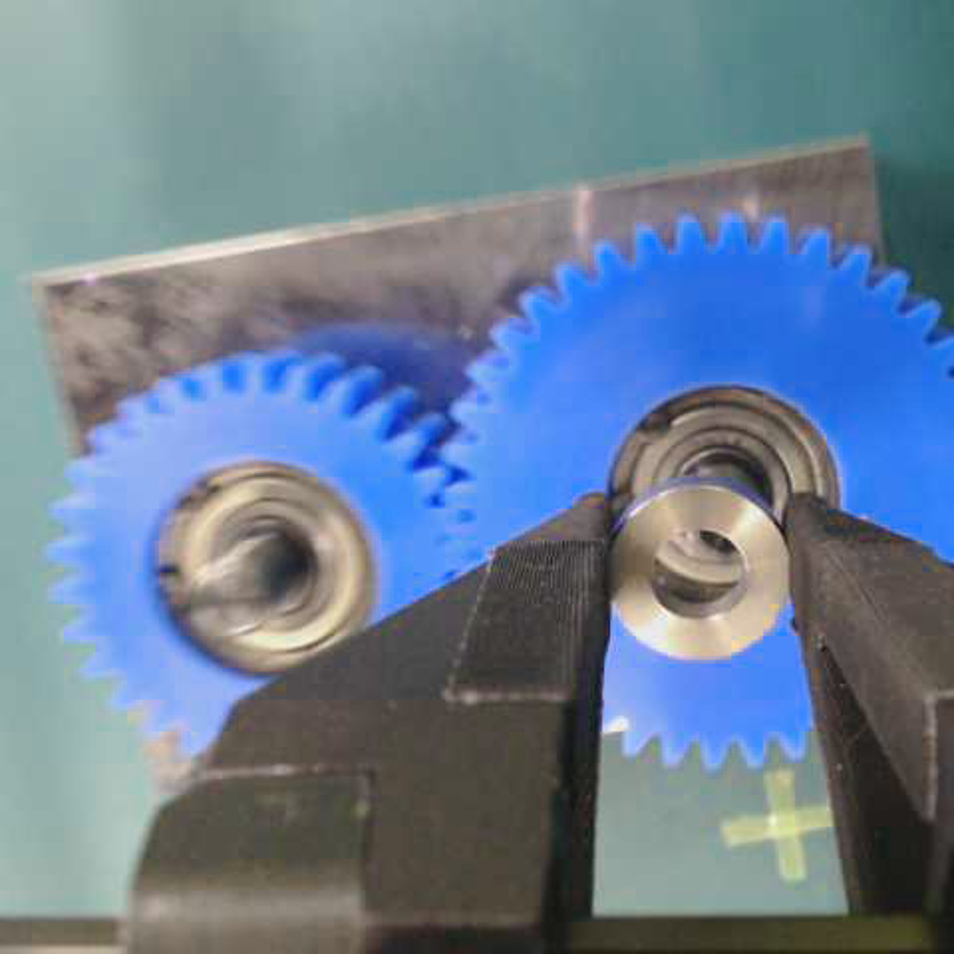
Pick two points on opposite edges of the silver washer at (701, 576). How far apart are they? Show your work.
Physical size ≈ 2.3 cm
Edge pixels: (701, 481), (701, 660)
Apparent size = 660 − 481 = 179 px
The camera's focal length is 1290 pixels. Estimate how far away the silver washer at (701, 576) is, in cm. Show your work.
Distance from the camera = focal length × physical size / apparent size = 1290 × 2.3 / 179 = 16.6 cm
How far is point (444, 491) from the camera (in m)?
0.191
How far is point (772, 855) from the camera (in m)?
0.277
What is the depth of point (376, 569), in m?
0.196
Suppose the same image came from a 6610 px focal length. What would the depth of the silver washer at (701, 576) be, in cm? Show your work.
Distance from the camera = focal length × physical size / apparent size = 6610 × 2.3 / 179 = 84.9 cm
